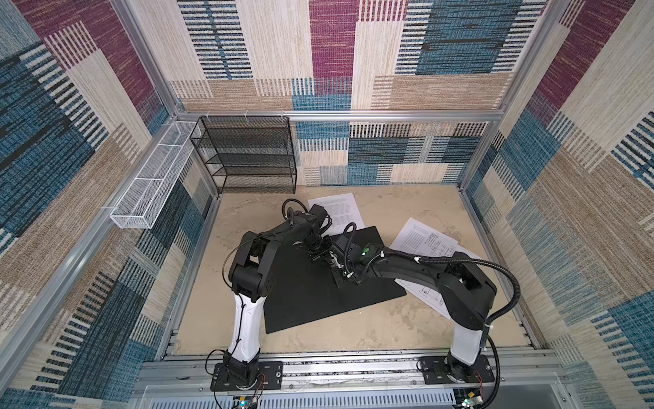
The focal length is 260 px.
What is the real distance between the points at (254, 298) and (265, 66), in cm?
71.8
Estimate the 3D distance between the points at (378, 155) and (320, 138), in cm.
27.2
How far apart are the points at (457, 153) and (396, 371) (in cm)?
90.2
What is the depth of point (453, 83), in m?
0.902
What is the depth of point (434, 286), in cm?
52.1
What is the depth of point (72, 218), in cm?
57.4
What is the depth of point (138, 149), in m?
0.782
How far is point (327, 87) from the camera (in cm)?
90.5
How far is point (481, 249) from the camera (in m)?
1.024
